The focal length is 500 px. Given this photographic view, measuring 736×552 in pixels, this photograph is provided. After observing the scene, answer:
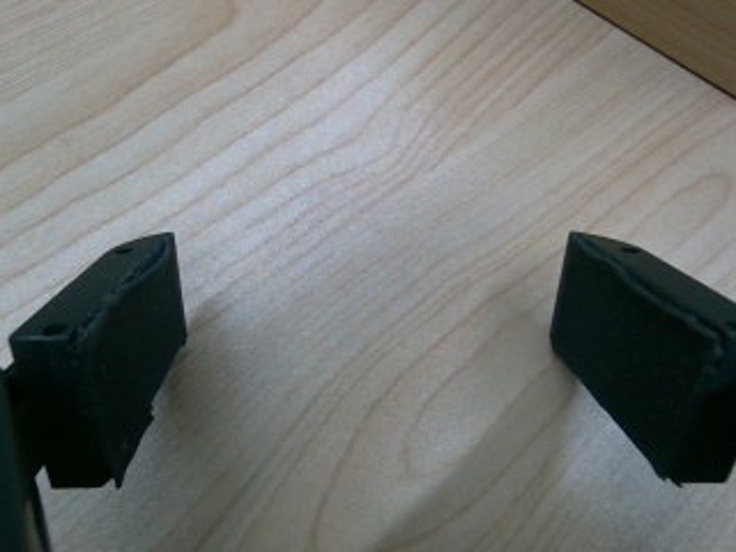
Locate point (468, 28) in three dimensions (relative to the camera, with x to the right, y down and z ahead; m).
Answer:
(0.028, -0.069, 0.141)

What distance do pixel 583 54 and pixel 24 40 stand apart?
0.15 metres

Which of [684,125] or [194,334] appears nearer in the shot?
[194,334]

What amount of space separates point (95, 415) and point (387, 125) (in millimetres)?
93

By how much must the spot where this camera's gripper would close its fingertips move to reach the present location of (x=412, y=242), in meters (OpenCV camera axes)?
(0.012, -0.003, 0.004)

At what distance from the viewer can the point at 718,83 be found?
0.443ft

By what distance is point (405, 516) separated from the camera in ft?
0.29

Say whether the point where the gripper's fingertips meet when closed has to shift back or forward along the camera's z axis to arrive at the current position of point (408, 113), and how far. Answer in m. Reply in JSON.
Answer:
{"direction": "forward", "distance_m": 0.019}

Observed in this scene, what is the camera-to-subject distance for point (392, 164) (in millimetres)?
120

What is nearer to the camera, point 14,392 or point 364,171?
point 14,392

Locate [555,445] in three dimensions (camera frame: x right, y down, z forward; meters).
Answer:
(0.035, 0.032, 0.096)

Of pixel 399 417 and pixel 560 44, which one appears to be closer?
pixel 399 417

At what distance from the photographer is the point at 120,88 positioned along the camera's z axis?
125mm

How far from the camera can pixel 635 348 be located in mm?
72

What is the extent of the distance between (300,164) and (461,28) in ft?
0.21

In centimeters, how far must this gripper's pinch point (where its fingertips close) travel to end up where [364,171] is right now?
2.3

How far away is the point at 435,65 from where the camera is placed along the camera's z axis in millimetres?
134

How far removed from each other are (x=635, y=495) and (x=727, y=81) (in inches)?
4.24

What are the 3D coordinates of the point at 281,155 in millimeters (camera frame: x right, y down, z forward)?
(-21, -29, 119)

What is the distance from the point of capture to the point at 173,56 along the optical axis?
131mm

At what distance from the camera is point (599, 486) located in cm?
9.3

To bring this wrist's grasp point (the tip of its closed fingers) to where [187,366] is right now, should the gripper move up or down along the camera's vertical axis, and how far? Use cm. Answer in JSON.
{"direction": "down", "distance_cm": 2.3}

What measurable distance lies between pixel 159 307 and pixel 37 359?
2.4 cm

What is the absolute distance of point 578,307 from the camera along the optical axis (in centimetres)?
8.6

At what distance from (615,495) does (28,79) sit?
0.17m

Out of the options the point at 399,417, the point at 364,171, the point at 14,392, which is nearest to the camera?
the point at 14,392

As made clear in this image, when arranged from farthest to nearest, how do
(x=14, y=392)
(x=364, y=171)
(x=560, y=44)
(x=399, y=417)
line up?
1. (x=560, y=44)
2. (x=364, y=171)
3. (x=399, y=417)
4. (x=14, y=392)
